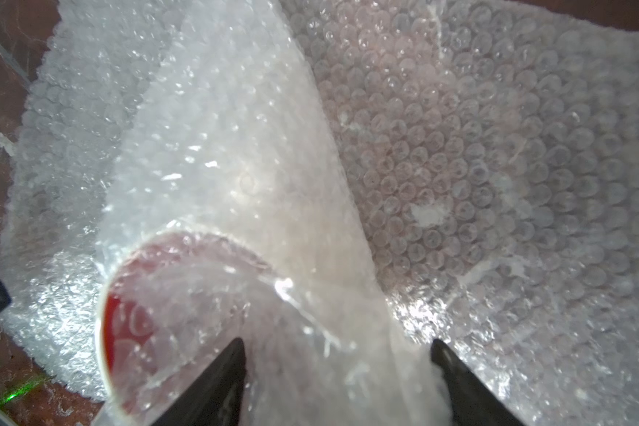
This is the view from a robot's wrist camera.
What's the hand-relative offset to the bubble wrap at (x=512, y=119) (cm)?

8.9 to the right, then 7.0 up, then 6.8 forward

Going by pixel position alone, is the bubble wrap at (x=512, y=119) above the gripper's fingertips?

yes

